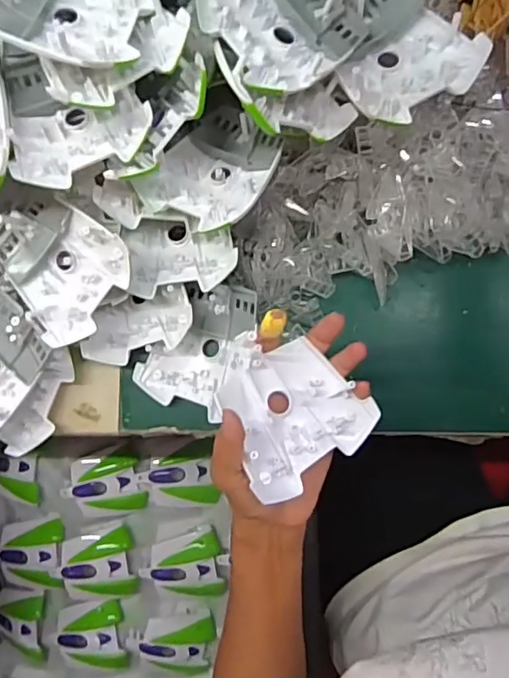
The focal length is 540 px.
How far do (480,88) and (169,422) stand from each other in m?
0.36

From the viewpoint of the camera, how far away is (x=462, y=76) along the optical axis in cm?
38.1

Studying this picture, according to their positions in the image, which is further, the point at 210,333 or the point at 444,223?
the point at 210,333

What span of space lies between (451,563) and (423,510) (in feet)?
0.46

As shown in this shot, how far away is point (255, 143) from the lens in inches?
16.49

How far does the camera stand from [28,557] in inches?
27.78

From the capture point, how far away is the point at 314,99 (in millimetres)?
398

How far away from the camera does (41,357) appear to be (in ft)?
1.45

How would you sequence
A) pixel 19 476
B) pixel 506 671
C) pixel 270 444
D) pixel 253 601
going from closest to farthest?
pixel 506 671 → pixel 270 444 → pixel 253 601 → pixel 19 476

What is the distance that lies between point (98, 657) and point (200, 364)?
479mm

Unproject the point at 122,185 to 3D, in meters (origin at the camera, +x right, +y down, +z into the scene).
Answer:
(-0.104, -0.121, 0.424)

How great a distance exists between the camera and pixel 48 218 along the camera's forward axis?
424mm

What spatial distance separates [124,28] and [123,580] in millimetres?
619

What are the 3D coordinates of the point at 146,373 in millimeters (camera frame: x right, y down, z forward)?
(-92, 30, 460)

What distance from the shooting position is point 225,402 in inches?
14.06

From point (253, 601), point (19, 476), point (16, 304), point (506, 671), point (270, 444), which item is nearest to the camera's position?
point (506, 671)

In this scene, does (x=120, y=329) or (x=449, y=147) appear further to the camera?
(x=120, y=329)

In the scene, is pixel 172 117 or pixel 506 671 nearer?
pixel 506 671

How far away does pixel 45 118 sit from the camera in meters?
0.39

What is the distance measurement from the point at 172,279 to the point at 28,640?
581mm

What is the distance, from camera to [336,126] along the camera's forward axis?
0.39 meters

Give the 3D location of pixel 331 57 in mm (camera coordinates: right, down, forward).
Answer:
(53, -196, 373)

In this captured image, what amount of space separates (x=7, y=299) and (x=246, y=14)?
28.6 cm
